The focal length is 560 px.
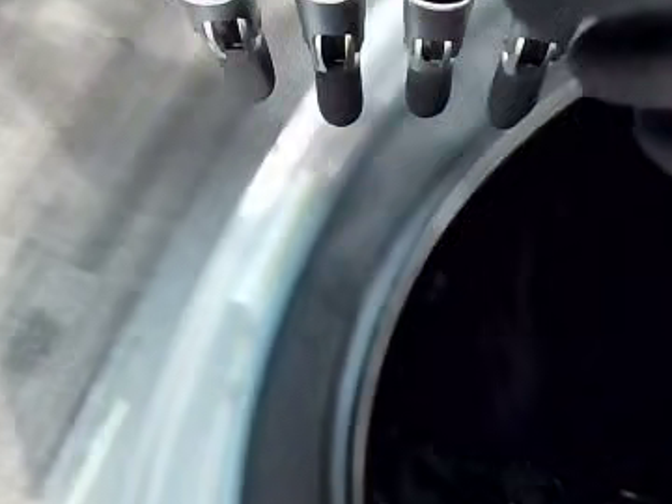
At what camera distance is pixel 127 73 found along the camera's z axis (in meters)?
0.581

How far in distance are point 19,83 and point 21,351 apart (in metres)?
0.239

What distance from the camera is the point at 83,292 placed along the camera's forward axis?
0.587 m

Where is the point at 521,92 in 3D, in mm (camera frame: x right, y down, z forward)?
(51, -44, 146)

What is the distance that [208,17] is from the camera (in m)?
0.128

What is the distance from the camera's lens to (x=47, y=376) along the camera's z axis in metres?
0.585

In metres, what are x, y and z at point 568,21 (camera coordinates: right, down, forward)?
(0.029, -0.029, 0.065)

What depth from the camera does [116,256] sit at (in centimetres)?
59.0

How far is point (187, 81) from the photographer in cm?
59.1

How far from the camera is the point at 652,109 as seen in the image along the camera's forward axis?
67mm

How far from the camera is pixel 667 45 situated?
2.23 inches

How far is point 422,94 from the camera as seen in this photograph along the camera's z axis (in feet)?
0.534

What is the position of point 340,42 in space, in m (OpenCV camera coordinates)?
(0.001, -0.055, 0.146)
